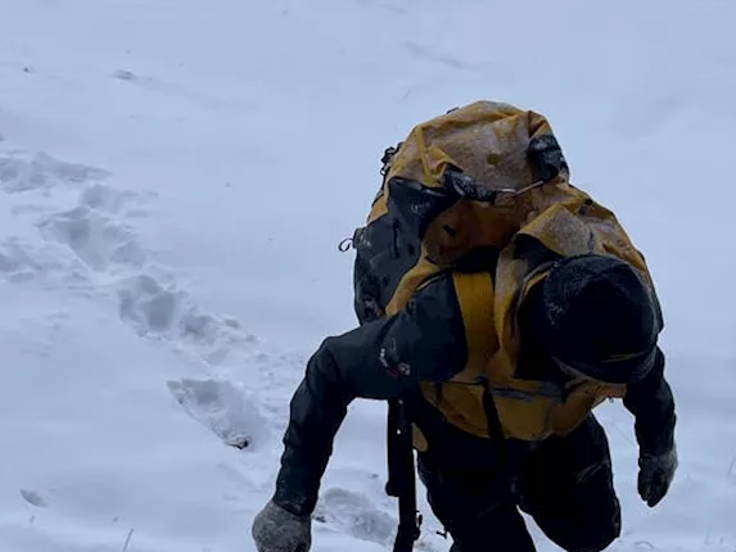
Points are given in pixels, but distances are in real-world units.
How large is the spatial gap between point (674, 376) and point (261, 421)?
7.14ft

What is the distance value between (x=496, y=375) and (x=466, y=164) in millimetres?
471

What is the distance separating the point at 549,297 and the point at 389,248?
62 centimetres

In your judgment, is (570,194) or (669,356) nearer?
(570,194)

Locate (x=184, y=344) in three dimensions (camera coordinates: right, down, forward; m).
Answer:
(-0.84, 0.32, 4.96)

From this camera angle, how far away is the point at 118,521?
359 centimetres

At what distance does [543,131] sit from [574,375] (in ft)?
1.89

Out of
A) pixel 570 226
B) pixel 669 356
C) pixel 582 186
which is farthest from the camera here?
pixel 582 186

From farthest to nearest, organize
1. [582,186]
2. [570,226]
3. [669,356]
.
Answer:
[582,186], [669,356], [570,226]

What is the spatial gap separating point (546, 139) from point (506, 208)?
20cm

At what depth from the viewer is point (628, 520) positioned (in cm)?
415

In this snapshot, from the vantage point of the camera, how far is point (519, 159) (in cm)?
248

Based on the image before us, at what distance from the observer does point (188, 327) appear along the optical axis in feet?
16.7

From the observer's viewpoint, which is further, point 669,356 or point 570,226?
point 669,356

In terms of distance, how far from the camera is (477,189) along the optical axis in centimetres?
240

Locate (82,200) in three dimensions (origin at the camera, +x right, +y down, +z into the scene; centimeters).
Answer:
(-155, -41, 585)

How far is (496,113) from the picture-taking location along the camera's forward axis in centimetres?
260

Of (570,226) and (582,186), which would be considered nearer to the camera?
(570,226)

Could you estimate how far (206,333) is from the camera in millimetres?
5061

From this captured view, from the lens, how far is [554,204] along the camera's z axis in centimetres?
237

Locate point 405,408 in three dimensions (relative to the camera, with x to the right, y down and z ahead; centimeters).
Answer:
(9, 33, 274)

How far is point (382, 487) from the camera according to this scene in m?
4.17

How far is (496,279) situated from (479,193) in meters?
0.21
